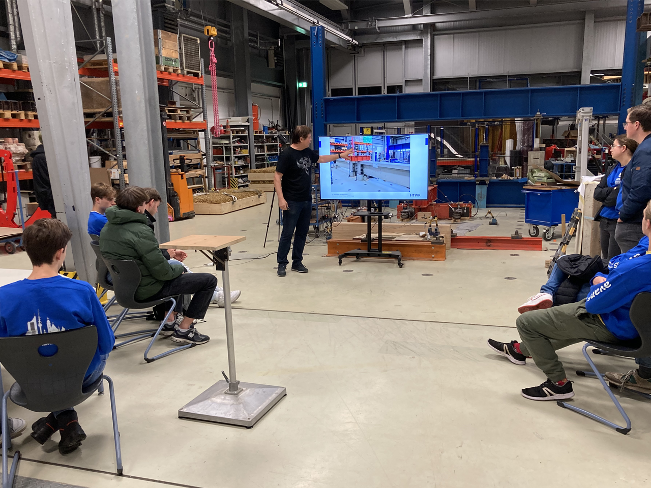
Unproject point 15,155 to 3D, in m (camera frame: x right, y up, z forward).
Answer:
(-5.96, 1.70, 9.81)

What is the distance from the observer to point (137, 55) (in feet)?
15.6

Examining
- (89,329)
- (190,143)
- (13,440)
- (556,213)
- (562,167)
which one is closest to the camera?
(89,329)

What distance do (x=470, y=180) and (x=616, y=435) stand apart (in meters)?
9.96

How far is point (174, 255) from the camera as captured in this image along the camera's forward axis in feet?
13.5

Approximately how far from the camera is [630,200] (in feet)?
12.6

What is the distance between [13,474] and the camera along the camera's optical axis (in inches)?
101

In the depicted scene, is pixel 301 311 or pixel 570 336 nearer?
pixel 570 336

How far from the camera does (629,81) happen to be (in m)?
8.94

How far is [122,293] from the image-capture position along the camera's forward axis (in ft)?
12.2

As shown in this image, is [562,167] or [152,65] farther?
[562,167]

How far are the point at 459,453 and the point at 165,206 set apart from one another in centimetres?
389

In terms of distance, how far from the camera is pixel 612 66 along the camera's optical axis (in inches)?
669

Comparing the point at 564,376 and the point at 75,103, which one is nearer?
the point at 564,376

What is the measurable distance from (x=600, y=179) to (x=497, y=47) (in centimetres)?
1467

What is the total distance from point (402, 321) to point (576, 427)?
1997mm

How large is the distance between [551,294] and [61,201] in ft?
14.1

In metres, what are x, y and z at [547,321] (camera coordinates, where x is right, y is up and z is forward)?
(1.36, -0.47, 3.06)

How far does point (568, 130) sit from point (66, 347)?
16757mm

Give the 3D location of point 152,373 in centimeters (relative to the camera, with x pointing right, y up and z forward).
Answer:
(-128, -96, 375)

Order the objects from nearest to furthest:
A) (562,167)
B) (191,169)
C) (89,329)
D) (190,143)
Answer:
(89,329) < (562,167) < (191,169) < (190,143)

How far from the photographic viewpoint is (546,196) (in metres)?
8.23

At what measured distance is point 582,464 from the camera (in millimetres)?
2485
